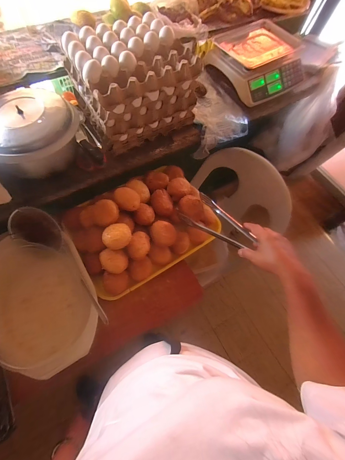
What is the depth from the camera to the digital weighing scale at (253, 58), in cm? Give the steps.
Edges: (204, 65), (288, 32)
True span parallel to the image plane ≈ 32.6 cm
Span in the image = √((288 − 204)² + (65 − 32)²) = 90 px
Focal length ≈ 220 px
Distance from the camera = focal length × true span / span in the image = 220 × 32.6 / 90 = 79.7 cm
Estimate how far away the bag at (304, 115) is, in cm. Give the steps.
Edges: (255, 147), (338, 67)
True span parallel to the image plane ≈ 53.6 cm
Span in the image = √((338 − 255)² + (147 − 67)²) = 115 px
Distance from the camera = focal length × true span / span in the image = 220 × 53.6 / 115 = 102.5 cm
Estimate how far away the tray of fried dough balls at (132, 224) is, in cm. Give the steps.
Edges: (88, 271), (211, 210)
True span parallel to the image plane ≈ 38.1 cm
Span in the image = √((211 − 88)² + (271 − 210)²) = 137 px
Distance from the camera = focal length × true span / span in the image = 220 × 38.1 / 137 = 61.2 cm
